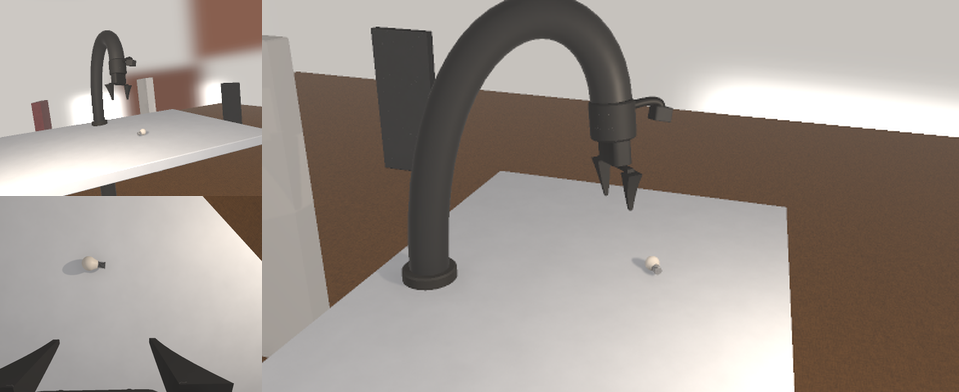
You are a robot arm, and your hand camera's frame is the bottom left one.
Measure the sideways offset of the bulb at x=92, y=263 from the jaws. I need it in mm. From here, 28 millimetres to the left.
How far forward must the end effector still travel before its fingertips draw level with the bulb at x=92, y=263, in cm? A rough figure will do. Close to 13 centimetres.
